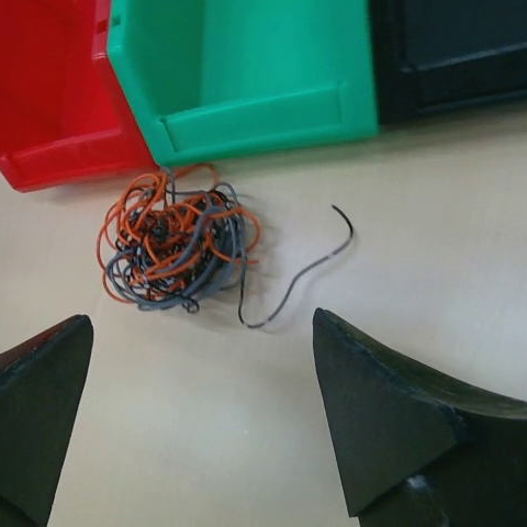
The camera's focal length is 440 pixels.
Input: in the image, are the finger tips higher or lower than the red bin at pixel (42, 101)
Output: lower
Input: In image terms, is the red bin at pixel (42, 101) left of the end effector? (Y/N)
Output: Y
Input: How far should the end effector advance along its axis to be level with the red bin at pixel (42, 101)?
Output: 216 mm
